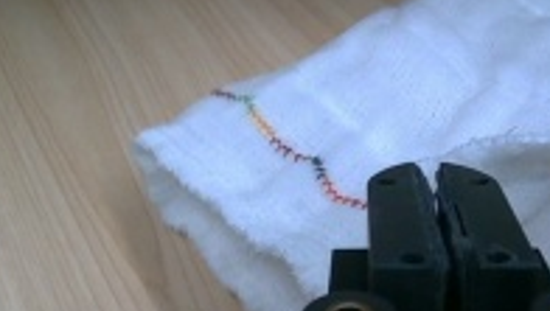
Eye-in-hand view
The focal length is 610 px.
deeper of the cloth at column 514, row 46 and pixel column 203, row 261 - the cloth at column 514, row 46
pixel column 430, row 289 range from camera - 7 cm
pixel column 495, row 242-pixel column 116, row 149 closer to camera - pixel column 495, row 242
